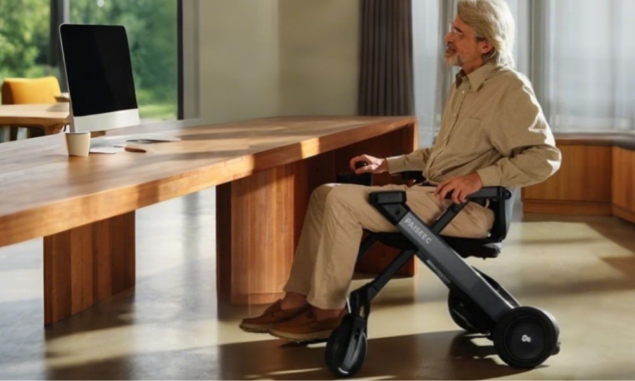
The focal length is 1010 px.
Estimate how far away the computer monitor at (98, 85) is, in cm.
349.4
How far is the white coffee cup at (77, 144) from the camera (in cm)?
305.1
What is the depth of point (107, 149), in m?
3.22
